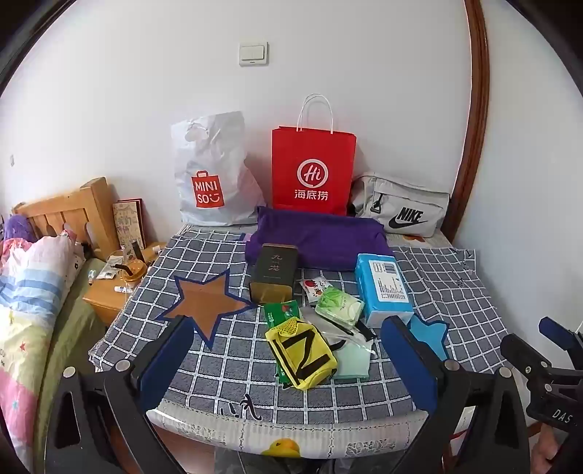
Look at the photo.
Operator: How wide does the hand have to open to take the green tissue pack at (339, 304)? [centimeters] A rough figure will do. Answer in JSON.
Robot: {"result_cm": 8}
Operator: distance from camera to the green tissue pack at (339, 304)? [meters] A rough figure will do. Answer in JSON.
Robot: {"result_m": 0.38}
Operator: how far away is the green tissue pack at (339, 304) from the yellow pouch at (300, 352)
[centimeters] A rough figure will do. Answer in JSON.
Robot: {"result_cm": 12}
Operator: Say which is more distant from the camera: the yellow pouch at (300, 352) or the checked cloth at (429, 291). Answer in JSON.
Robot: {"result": "checked cloth"}
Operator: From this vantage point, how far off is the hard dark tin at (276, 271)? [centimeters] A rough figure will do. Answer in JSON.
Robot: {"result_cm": 41}
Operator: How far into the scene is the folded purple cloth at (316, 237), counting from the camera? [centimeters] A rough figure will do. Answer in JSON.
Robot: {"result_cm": 61}
